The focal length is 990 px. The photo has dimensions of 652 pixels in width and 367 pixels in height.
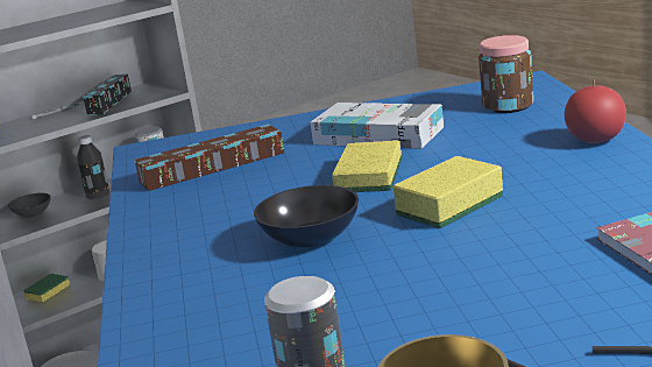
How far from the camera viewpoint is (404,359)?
718 mm

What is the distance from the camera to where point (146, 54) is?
2.511 metres

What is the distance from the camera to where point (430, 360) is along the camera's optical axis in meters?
0.727

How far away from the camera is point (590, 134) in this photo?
128.2 centimetres

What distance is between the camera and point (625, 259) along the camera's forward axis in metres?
0.997

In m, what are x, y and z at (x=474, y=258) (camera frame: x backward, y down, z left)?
(-1.046, 0.079, -0.158)

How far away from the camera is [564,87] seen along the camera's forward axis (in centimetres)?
155.6

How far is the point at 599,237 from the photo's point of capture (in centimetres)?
104.5

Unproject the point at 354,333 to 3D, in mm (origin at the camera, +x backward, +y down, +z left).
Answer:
(-934, 142, -27)

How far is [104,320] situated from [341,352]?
14.49 inches

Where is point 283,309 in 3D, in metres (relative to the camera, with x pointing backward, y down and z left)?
(-0.720, 0.091, 0.031)

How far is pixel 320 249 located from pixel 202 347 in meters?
0.218

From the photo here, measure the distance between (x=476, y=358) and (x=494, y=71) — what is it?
2.643 feet

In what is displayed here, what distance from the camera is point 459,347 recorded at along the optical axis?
720 millimetres

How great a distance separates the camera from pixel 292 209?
1189 millimetres

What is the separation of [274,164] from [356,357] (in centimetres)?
54.9

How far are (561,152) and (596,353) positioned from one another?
0.499 m
